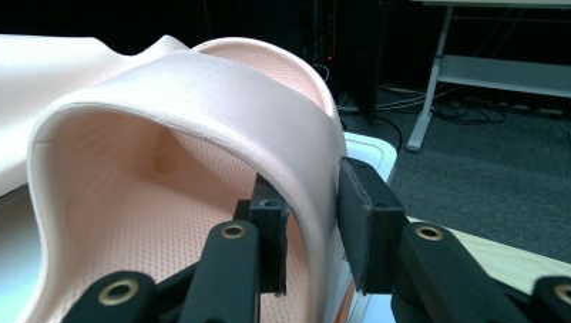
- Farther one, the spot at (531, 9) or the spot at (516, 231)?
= spot at (531, 9)
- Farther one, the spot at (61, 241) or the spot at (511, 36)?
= spot at (511, 36)
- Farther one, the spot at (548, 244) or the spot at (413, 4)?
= spot at (413, 4)
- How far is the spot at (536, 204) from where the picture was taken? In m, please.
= 1.30
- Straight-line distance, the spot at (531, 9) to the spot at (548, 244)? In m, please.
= 1.11
